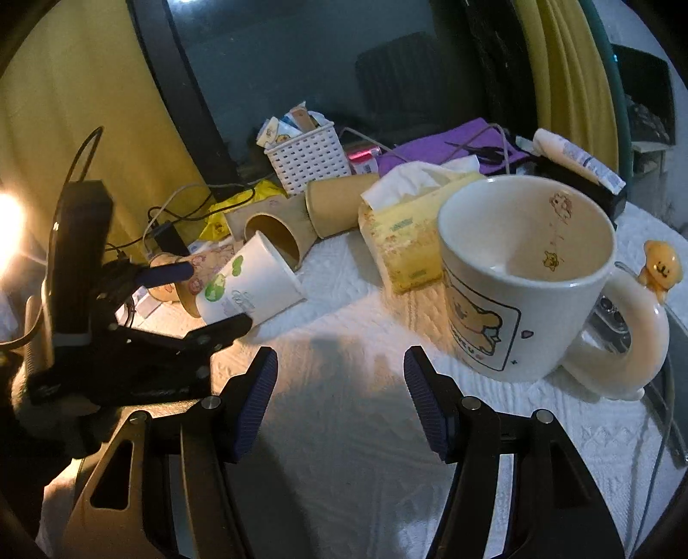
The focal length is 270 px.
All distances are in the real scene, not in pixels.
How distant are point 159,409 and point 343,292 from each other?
8.19 inches

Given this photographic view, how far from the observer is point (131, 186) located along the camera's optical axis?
11.74 inches

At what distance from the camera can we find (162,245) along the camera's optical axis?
0.337m

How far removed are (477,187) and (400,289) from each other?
3.83 inches

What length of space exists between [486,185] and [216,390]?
246 millimetres

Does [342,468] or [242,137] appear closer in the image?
[342,468]

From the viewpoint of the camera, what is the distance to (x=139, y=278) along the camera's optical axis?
6.48 inches

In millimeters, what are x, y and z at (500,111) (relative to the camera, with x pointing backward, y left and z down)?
(-590, -502, -533)

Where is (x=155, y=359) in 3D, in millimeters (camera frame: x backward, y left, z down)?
(-110, 97, 41)

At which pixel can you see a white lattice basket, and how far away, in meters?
(308, 157), 0.324 meters

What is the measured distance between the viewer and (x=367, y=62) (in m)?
0.513

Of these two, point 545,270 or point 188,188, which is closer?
point 545,270

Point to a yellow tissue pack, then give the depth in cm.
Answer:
(409,232), 17.7 cm

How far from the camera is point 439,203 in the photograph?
179 millimetres

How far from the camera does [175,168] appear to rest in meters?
0.324

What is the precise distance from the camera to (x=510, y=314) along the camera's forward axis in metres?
0.089

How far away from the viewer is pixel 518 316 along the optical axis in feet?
0.285

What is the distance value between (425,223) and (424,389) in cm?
12.1

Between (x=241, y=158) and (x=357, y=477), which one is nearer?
(x=357, y=477)

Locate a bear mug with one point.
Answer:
(529, 280)
